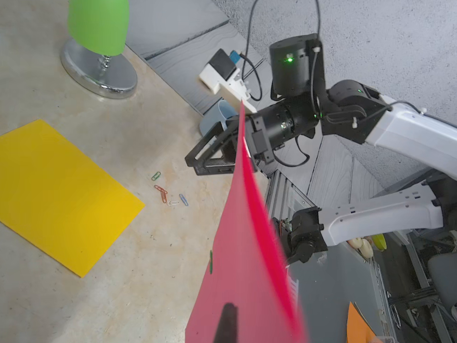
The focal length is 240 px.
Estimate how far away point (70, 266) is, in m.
0.31
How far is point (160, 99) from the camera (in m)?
0.60
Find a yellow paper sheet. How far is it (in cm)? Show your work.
Pixel: (26, 175)
Edge pixels: (7, 226), (67, 141)
Apparent size = √((67 - 7)² + (226 - 141)²) = 104 px
True size ≈ 14.6 cm
Distance from the camera = focal length · true size / apparent size = 240 · 14.6 / 104 = 33.7 cm
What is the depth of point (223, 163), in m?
0.30
